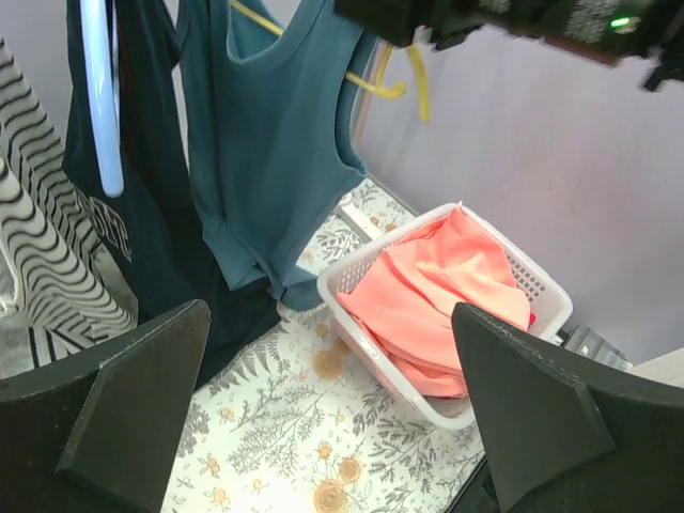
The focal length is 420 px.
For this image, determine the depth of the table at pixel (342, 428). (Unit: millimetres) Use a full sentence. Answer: From where the picture was taken, the table at pixel (342, 428) is about 554 millimetres away.
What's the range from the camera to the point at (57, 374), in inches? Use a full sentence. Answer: From the lens, the point at (57, 374) is about 3.3 inches away.
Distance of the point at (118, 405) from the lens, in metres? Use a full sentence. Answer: From the lens, the point at (118, 405) is about 0.090 metres away.
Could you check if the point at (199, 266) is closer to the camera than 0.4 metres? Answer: No
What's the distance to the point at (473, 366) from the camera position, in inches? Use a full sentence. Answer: Seen from the camera, the point at (473, 366) lies at a depth of 5.1 inches.
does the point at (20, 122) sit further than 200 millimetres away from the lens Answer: Yes
